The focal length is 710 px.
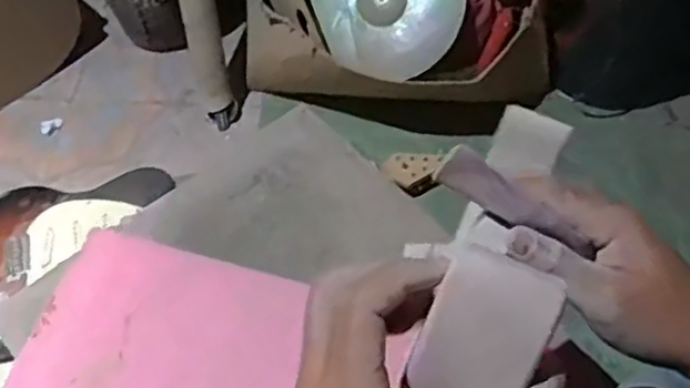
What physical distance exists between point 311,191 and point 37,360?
1.128ft

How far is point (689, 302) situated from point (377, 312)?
180 mm

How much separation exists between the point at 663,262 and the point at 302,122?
589mm

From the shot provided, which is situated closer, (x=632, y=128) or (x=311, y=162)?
(x=311, y=162)

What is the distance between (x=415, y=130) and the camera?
4.590 feet

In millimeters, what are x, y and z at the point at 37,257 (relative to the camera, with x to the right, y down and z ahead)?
(-520, 107, 1192)

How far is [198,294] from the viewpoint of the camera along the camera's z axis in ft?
2.497

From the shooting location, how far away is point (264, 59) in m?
1.367

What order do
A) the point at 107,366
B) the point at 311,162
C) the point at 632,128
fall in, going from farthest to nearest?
the point at 632,128 > the point at 311,162 > the point at 107,366

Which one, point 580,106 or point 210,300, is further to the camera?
point 580,106

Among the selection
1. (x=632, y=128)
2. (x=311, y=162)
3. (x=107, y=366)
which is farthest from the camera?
(x=632, y=128)

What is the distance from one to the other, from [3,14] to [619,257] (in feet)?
4.048

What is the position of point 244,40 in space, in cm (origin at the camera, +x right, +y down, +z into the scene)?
(-20.5, -31.5, 143.2)

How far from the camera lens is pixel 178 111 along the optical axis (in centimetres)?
142.4

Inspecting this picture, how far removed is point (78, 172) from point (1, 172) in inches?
5.68

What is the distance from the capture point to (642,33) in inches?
53.48

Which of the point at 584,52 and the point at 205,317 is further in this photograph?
the point at 584,52

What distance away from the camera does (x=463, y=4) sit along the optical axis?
49.89 inches

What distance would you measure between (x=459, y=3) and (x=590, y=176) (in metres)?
0.418

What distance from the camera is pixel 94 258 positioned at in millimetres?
783

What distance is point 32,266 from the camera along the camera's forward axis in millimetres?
1180

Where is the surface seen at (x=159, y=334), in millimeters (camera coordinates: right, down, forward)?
(-195, 147, 743)

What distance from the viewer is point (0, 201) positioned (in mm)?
1261
